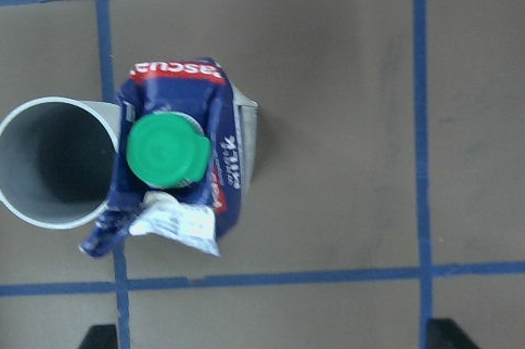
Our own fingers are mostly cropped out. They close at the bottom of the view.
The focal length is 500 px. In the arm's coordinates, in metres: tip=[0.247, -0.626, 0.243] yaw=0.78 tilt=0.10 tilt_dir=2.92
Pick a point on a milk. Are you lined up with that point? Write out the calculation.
Milk: pixel (176, 172)
Where the gripper would land: (265, 219)
Offset right in the picture ≈ -0.036 m
Offset up in the picture ≈ 0.049 m
Picture right, in the arm's axes = (cos(yaw), sin(yaw)) = (cos(0.78), sin(0.78)) = (0.711, 0.703)
Picture up, in the arm's axes = (-sin(yaw), cos(yaw)) = (-0.703, 0.711)
Move = offset right × picture right + offset up × picture up = -0.036 × (0.711, 0.703) + 0.049 × (-0.703, 0.711) = (-0.060, 0.010) m
Goal = tip + move = (0.247, -0.626) + (-0.060, 0.010) = (0.187, -0.616) m
Distance to move = √((-0.060)² + 0.010²) = 0.061 m
Lined up (within 0.02 m)? 0.061 ≥ 0.02, so no
